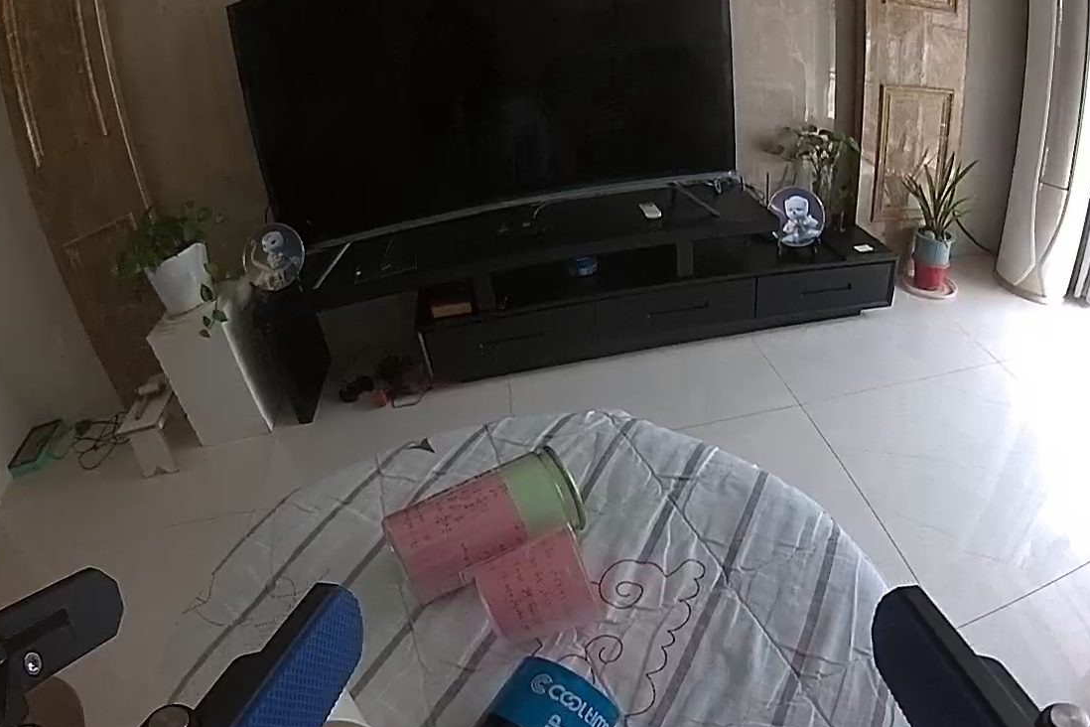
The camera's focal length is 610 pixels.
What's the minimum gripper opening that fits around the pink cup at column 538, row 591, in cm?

6.7 centimeters

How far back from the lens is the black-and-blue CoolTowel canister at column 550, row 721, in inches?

11.3 inches

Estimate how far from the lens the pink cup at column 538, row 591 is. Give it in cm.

36.4 centimeters

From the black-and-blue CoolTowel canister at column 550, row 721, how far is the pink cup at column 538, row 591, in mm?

93 millimeters

